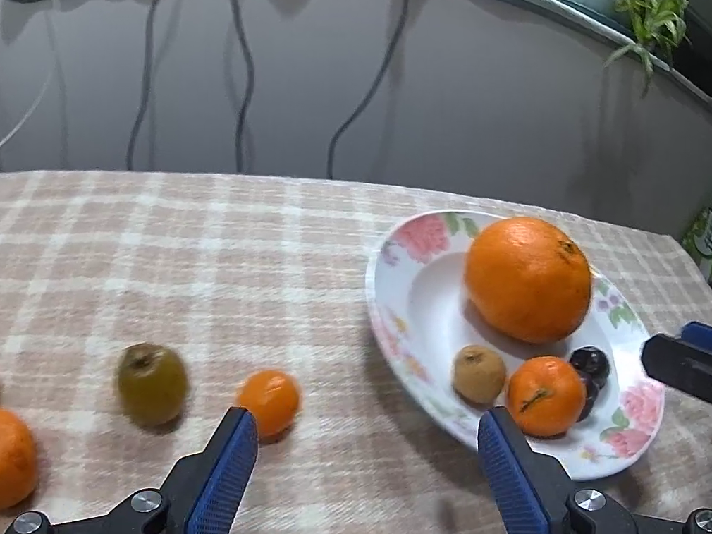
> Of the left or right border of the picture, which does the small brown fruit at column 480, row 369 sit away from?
Left
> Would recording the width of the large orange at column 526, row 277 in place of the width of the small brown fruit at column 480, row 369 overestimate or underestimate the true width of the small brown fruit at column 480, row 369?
Overestimate
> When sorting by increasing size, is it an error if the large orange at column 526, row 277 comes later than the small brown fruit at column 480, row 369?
No
